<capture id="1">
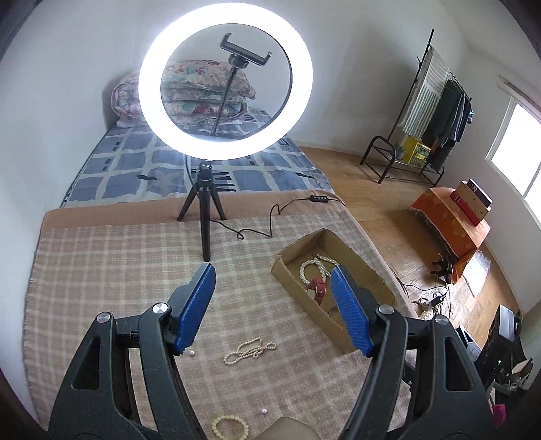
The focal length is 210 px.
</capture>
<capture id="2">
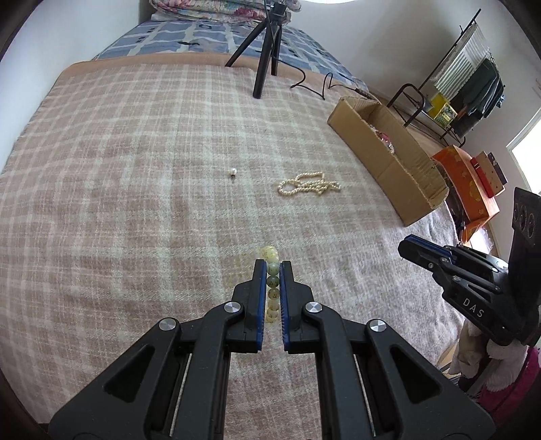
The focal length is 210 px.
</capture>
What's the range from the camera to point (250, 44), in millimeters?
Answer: Approx. 557 mm.
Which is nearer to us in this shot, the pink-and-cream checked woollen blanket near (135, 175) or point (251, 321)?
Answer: Point (251, 321).
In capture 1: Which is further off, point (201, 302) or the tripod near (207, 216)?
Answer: The tripod near (207, 216).
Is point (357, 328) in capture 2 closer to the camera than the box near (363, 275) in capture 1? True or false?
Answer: True.
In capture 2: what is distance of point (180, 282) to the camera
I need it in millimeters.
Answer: Approx. 168 mm.
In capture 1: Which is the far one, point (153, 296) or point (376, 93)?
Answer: Point (376, 93).
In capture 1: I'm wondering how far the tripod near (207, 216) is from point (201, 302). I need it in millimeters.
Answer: Approx. 332 mm.
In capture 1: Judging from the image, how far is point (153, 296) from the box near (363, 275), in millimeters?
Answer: Approx. 463 mm.
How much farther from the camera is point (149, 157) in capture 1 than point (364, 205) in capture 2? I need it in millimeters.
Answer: 383 mm.
